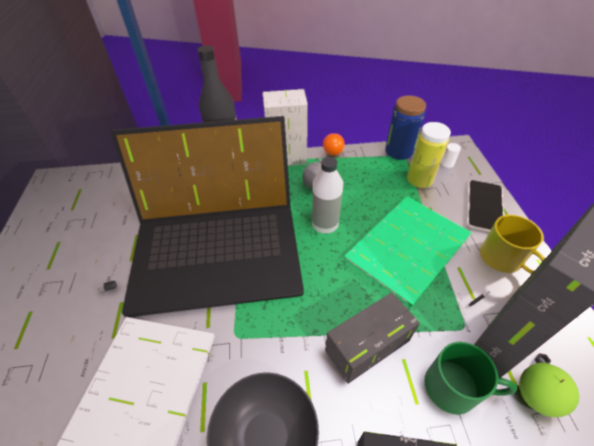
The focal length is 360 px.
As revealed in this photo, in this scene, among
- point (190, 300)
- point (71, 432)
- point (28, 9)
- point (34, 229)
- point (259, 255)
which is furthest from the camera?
point (28, 9)

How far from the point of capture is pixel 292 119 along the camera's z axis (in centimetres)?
82.4

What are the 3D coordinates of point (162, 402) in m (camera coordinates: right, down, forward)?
(-0.206, 0.276, 0.553)

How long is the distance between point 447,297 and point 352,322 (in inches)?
8.82

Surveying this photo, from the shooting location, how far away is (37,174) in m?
0.918

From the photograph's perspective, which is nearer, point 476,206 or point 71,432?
point 71,432

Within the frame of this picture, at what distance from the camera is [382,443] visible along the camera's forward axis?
1.498ft

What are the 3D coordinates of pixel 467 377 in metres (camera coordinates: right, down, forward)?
(0.273, 0.248, 0.577)

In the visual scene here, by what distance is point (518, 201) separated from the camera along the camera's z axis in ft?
6.703

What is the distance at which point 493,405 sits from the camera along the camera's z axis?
1.816ft

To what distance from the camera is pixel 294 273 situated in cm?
69.9

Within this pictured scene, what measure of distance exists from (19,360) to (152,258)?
0.266m

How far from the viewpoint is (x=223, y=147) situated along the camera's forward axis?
2.381ft

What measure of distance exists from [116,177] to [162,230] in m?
0.252

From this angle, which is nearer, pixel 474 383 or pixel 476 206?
pixel 474 383

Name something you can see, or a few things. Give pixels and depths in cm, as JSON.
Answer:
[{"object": "mug", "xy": [508, 253], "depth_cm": 67.1}, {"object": "phone", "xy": [484, 204], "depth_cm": 81.8}, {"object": "book", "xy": [407, 249], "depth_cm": 73.5}, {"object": "ball", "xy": [333, 144], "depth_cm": 90.9}]

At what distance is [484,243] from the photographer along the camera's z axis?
72.7 centimetres

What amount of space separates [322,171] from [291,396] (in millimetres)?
387
